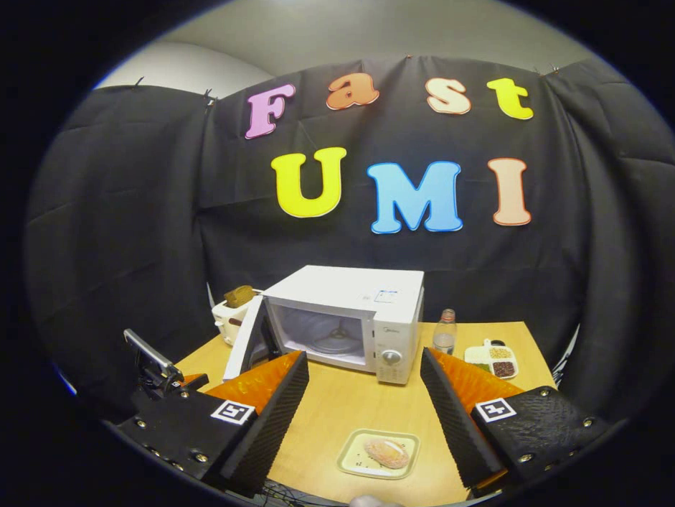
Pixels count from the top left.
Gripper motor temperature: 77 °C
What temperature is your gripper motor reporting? My gripper motor is reporting 77 °C.
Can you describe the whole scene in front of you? I see a light wooden table with a white microwave, a white toaster holding bread, a bottle and some trays with food on it. Behind the table hangs a black curtain with large colourful letters spelling 'Fast UMI'. My two gripper fingers, with black and orange parts, reach in from the left and right.
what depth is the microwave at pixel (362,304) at Around 0.504 m.
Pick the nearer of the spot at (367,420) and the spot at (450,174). Should be the spot at (367,420).
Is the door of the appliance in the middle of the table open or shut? The door is open.
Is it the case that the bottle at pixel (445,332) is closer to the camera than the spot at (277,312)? Yes.
